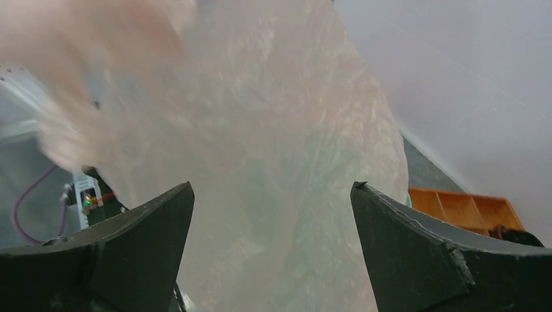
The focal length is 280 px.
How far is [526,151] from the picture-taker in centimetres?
59.4

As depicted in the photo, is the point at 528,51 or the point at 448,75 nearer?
the point at 528,51

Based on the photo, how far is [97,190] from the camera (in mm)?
614

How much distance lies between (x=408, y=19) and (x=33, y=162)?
987 mm

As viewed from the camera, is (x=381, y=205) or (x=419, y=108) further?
(x=419, y=108)

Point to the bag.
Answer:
(260, 130)

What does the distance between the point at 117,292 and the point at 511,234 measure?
72.4cm

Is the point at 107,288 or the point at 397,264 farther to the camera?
the point at 397,264

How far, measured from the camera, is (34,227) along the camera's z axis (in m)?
0.549

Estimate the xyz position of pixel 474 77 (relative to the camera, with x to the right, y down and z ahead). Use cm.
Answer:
(45.6, -18.3, 63.7)

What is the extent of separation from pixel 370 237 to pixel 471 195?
665 mm

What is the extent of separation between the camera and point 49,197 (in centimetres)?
59.3

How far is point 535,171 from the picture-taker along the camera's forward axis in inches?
23.28

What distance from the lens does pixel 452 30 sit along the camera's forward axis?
646 millimetres

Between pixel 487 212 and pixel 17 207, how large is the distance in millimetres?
1029

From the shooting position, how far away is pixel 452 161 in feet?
2.440

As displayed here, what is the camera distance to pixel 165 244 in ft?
0.367

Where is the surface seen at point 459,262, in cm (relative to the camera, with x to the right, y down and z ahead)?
(4.2, 2.4, 6.3)
